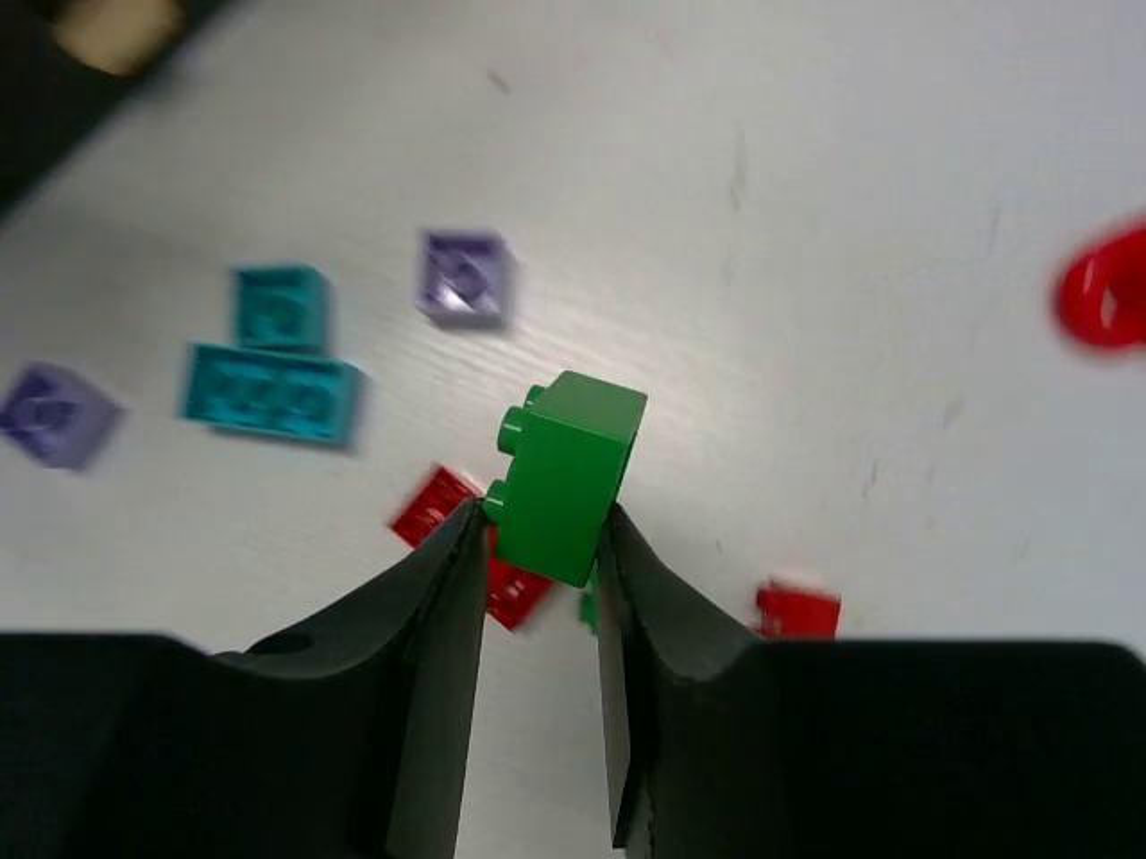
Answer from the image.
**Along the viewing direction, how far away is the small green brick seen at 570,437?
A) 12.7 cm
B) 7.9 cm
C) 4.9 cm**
A

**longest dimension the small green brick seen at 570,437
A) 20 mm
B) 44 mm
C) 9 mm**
B

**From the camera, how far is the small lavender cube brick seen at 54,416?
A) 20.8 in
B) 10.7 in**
B

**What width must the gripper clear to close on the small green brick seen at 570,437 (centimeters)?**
2.0 cm

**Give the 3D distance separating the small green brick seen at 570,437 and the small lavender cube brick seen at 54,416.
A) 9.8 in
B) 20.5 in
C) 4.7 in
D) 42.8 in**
A

